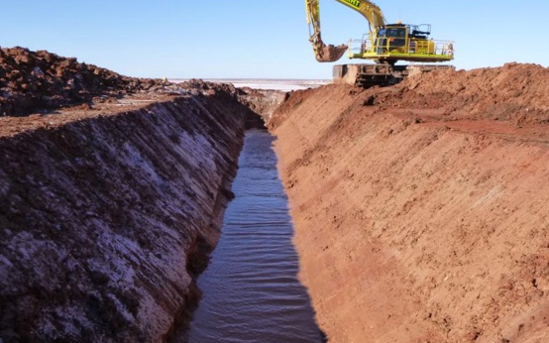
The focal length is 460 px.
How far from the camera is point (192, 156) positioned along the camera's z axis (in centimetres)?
2020

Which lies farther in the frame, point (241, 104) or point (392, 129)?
point (241, 104)

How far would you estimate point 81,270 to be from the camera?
7806 mm

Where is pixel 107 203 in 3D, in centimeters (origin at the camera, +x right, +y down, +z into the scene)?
(-383, 74, 1041)

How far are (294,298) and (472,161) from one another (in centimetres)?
531

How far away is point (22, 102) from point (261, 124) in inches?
1301

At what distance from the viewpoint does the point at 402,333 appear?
311 inches

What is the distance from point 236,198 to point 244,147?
14.7 metres

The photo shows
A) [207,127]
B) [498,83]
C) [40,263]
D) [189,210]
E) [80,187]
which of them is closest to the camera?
[40,263]

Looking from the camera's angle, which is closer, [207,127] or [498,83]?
[498,83]

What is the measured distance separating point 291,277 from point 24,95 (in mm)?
12037

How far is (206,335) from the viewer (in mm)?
9654

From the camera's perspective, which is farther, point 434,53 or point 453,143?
point 434,53

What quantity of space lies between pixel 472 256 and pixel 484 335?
164 cm

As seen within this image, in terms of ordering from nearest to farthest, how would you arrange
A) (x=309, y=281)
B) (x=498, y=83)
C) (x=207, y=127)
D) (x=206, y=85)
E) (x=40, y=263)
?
(x=40, y=263) → (x=309, y=281) → (x=498, y=83) → (x=207, y=127) → (x=206, y=85)

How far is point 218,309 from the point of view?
10.8m

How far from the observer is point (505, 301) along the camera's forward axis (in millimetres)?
6642

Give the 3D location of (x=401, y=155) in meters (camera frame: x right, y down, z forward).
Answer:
(3.82, -0.49, 13.66)

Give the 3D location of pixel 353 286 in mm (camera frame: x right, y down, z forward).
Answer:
(1765, 2587, 10250)

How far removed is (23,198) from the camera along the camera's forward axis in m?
8.06

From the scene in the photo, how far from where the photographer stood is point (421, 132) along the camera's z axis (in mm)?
13836

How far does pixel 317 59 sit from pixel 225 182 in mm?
14282

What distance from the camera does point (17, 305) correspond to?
244 inches
